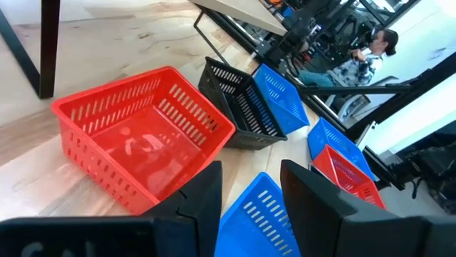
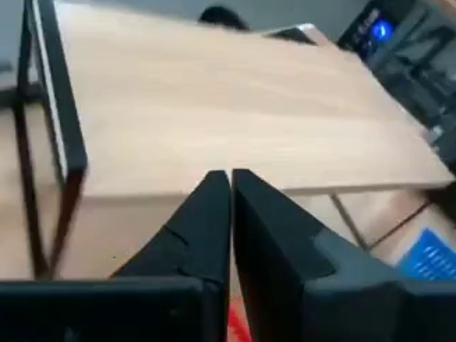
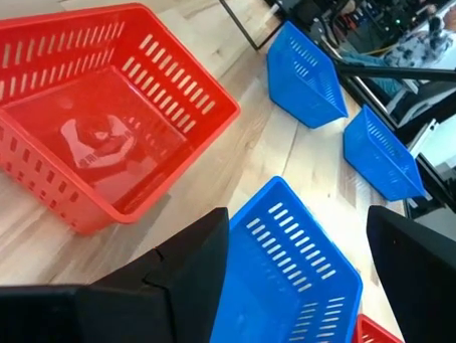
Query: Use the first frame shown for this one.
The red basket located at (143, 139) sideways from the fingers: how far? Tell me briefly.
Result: Probably 4.4 inches left.
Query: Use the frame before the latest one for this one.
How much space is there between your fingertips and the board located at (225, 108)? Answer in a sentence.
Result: I estimate 10.6 inches.
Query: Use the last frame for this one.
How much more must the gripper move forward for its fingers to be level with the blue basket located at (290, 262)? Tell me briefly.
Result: 5.4 inches from the fingertips.
